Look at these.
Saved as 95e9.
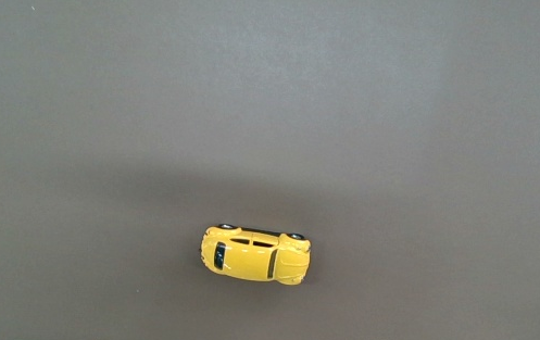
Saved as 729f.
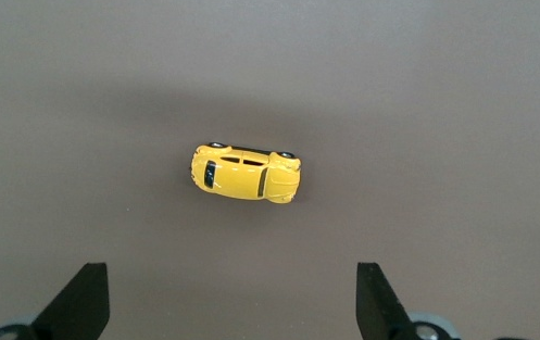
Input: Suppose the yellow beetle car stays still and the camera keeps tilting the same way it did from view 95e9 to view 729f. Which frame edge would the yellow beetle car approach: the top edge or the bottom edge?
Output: The top edge.
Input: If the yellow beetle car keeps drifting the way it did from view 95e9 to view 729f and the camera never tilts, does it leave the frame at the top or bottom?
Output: Top.
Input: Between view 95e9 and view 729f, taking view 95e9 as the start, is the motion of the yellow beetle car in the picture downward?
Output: No.
